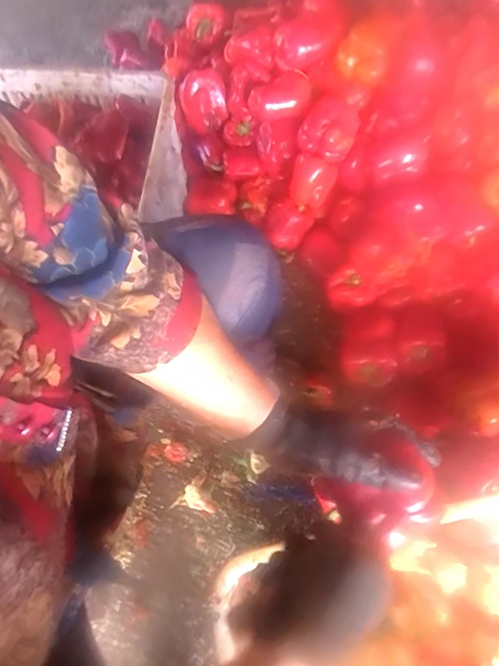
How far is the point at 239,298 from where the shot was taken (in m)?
0.387

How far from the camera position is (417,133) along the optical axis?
2.508ft

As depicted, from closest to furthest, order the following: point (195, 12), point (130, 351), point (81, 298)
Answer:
point (81, 298), point (130, 351), point (195, 12)

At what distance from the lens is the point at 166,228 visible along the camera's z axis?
15.49 inches

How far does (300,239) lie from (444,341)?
328 mm

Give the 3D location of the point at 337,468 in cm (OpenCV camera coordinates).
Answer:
(7.2, 11.1, 36.7)

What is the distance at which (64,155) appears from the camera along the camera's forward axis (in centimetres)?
27.6

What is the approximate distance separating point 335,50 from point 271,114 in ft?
0.485

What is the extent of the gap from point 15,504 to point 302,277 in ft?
2.366

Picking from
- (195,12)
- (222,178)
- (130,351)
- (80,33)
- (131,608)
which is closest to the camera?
(130,351)

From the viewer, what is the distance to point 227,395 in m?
0.365

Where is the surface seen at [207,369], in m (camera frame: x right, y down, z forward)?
(-0.034, 0.030, 0.365)

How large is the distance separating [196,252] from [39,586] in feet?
0.849

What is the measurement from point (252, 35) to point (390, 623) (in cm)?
96.8

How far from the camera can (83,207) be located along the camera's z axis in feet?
0.938

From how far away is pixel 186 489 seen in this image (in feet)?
2.308

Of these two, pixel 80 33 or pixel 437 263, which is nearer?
pixel 437 263

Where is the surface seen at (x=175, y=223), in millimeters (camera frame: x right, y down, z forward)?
(-66, -97, 397)

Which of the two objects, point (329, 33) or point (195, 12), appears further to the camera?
point (195, 12)

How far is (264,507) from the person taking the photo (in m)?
0.711

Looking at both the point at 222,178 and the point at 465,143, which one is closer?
the point at 465,143

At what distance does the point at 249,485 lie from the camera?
72.4cm

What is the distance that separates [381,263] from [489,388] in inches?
10.02
